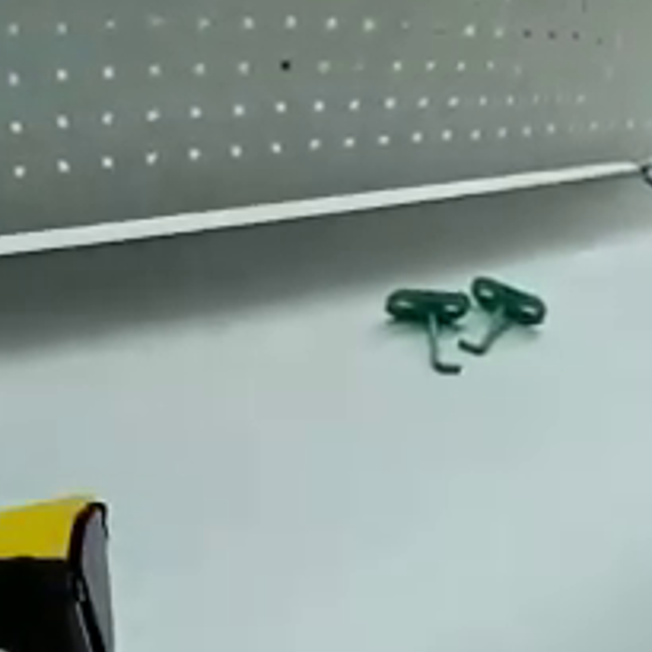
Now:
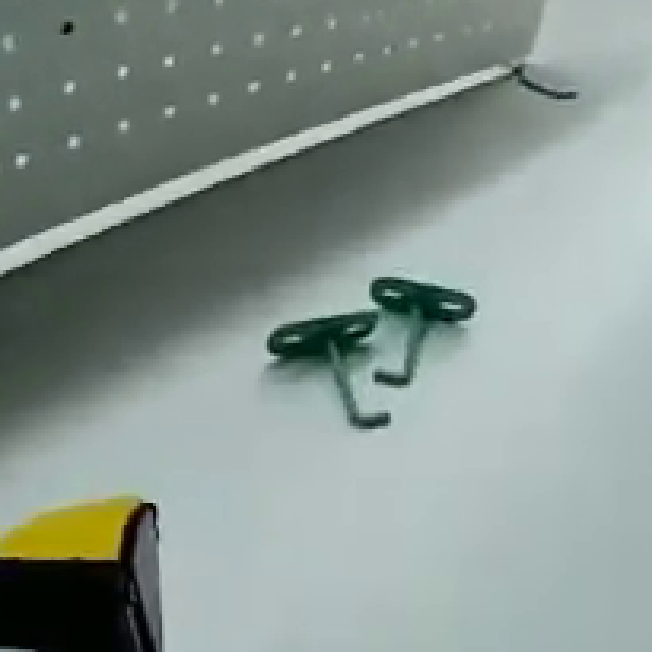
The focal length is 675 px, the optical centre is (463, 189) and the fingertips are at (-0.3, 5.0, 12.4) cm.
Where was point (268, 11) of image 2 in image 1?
[429, 82]
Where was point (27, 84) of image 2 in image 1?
[207, 100]
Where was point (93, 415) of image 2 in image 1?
[237, 327]
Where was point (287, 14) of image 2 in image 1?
[446, 86]
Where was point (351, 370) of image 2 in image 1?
[442, 336]
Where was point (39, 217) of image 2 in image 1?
[204, 200]
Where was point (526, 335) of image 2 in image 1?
[590, 347]
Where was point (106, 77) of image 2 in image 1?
[268, 109]
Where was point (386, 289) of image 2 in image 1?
[483, 287]
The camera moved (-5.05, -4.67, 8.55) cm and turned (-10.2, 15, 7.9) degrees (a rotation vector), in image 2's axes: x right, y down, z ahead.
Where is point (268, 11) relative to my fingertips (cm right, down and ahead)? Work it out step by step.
Same point in image 1: (429, 82)
Lens distortion: too large to triangulate
Depth ≈ 31.4 cm
Right of the camera ≈ -9.6 cm
Down from the camera ≈ -8.8 cm
From the fingertips = (right, down, depth) − fingertips = (-9.6, -8.8, 31.4) − (-0.3, 5.0, 12.4) = (-9.3, -13.8, 19.0) cm
Between the fingers? no
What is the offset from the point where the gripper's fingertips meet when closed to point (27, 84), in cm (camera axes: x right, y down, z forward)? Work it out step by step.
Same point in image 1: (207, 100)
Lens distortion: too large to triangulate
Depth ≈ 22.2 cm
Right of the camera ≈ -17.1 cm
Down from the camera ≈ -4.1 cm
From the fingertips = (right, down, depth) − fingertips = (-17.1, -4.1, 22.2) − (-0.3, 5.0, 12.4) = (-16.8, -9.1, 9.8) cm
Between the fingers? no
